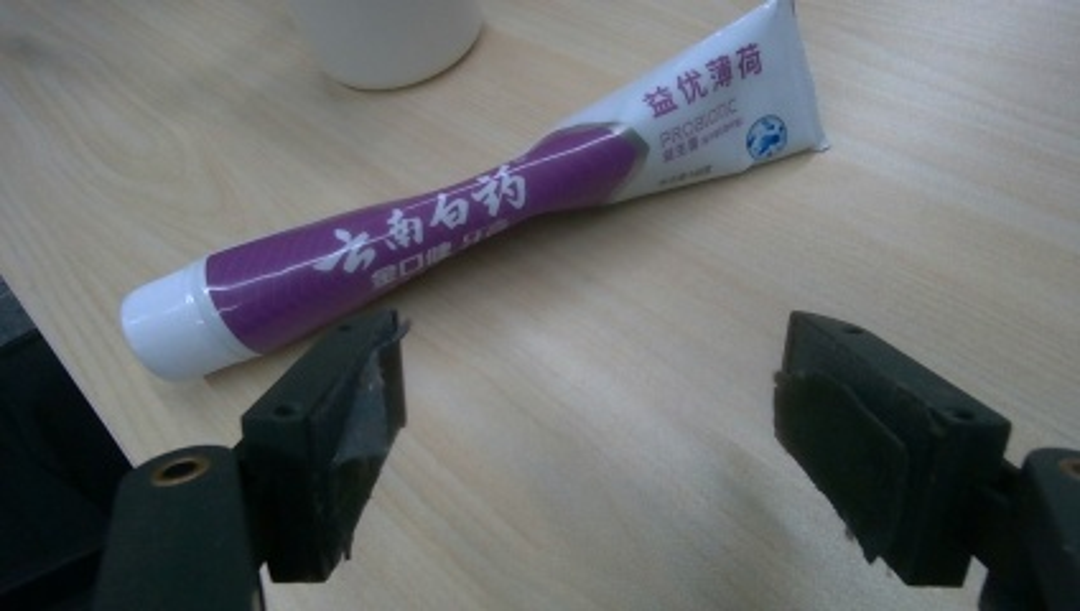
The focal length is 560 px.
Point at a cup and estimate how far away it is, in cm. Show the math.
Pixel: (383, 44)
Endpoints: (309, 44), (469, 44)
Span in the image = 469 − 309 = 160 px
Physical span ≈ 5.8 cm
Depth = focal length × physical span / span in the image = 560 × 5.8 / 160 = 20.3 cm
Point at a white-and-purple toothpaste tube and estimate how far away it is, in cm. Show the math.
Pixel: (714, 115)
Endpoints: (123, 321), (805, 71)
Span in the image = √((805 − 123)² + (321 − 71)²) = 726 px
Physical span ≈ 18.9 cm
Depth = focal length × physical span / span in the image = 560 × 18.9 / 726 = 14.6 cm
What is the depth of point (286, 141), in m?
0.203
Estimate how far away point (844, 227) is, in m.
0.153
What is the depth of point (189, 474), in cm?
6.2
